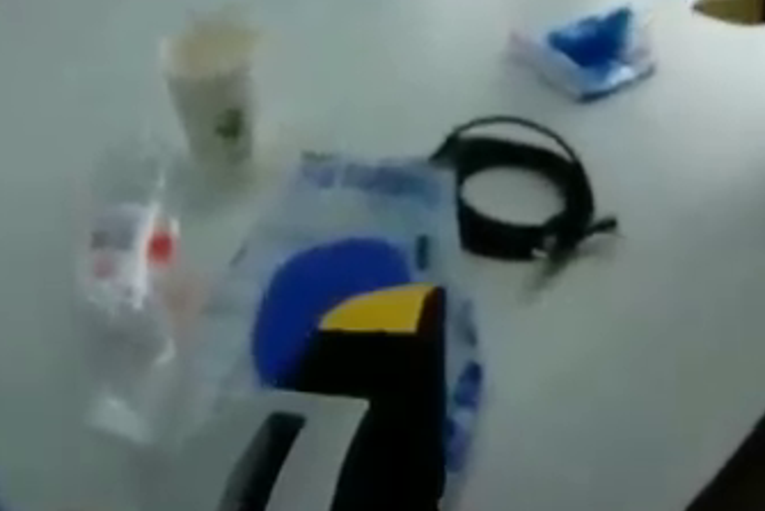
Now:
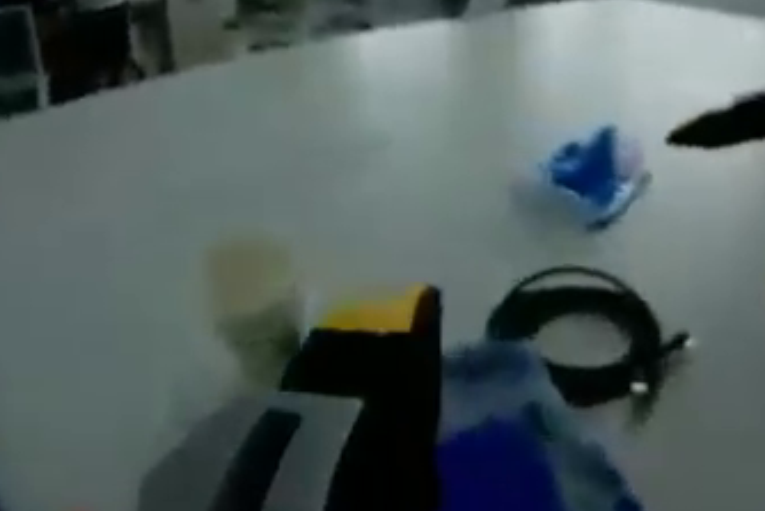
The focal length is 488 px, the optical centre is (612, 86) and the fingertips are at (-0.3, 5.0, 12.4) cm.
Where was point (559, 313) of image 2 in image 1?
[503, 163]
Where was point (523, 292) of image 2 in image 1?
[469, 133]
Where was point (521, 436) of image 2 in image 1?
[402, 263]
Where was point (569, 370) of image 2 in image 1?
[483, 218]
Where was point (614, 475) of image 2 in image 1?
[473, 333]
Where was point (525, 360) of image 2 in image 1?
[438, 193]
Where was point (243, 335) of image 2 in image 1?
[191, 106]
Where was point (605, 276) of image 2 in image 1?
[561, 141]
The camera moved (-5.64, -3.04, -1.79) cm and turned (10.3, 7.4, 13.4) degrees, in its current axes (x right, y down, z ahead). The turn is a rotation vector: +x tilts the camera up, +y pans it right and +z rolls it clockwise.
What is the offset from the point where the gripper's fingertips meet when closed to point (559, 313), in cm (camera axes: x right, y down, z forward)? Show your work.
Match in image 1: (503, 163)
Lens distortion: large, but it mostly cancels out here
Without the rotation = (503, 163) rotated by (-10.3, -7.4, -13.4) degrees = (461, 294)
Parallax in x = 461 − 559 = -98 px
Pixels from centre = 461 − 612 = -151 px
Depth = (focal length × move right − pixels from centre × move ahead) ÷ parallax = (488 × (-5.64) − (-151) × (-1.79)) ÷ (-98) = (-2752.32 − 270.29) ÷ (-98) = -3022.61 ÷ (-98) = 30.8 cm
Right of the camera ≈ -3.7 cm
Down from the camera ≈ 15.6 cm
From the fingertips = (right, down, depth) − fingertips = (-3.7, 15.6, 30.8) − (-0.3, 5.0, 12.4) = (-3.4, 10.6, 18.4) cm
Would the fingertips close on that exact spot? no
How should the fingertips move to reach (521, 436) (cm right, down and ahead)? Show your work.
Match in image 1: (402, 263)
Lens distortion: large, but it mostly cancels out here
Without the rotation = (402, 263) rotated by (-10.3, -7.4, -13.4) degrees = (364, 448)
Parallax in x = 364 − 521 = -157 px
Pixels from centre = 364 − 612 = -248 px
Depth = (focal length × move right − pixels from centre × move ahead) ÷ parallax = (488 × (-5.64) − (-248) × (-1.79)) ÷ (-157) = (-2752.32 − 443.92) ÷ (-157) = -3196.24 ÷ (-157) = 20.4 cm
Right of the camera ≈ -4.8 cm
Down from the camera ≈ 18.4 cm
From the fingertips = (right, down, depth) − fingertips = (-4.8, 18.4, 20.4) − (-0.3, 5.0, 12.4) = (-4.5, 13.4, 8.0) cm
Would the fingertips close on that exact spot? no
